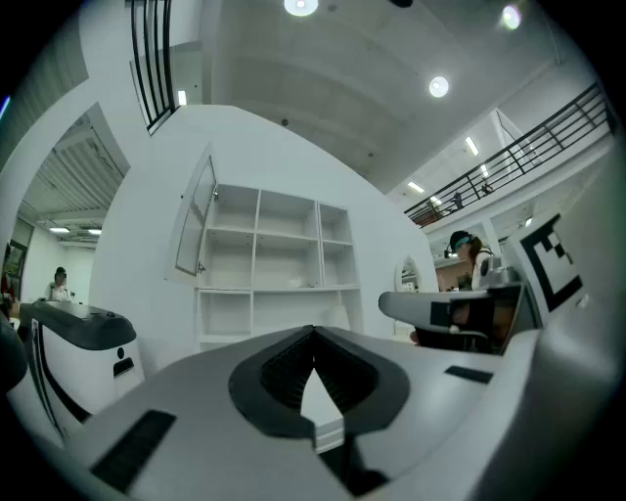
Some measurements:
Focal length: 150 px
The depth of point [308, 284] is 106.1cm.
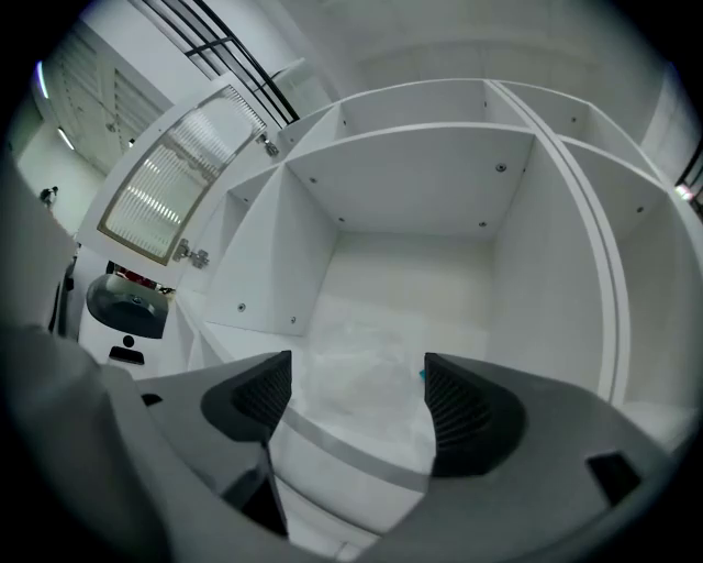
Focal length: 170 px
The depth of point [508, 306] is 19.0cm.
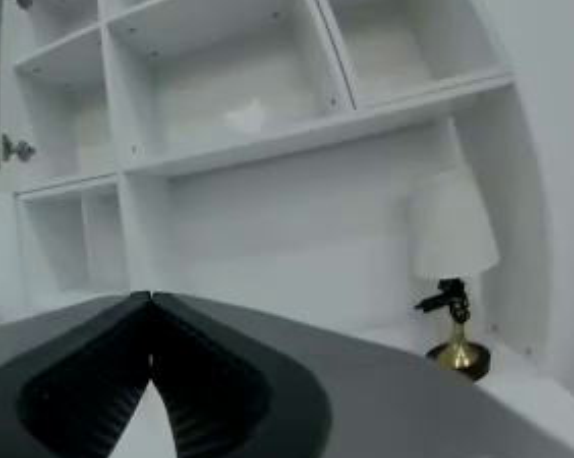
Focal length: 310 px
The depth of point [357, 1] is 66.1cm.
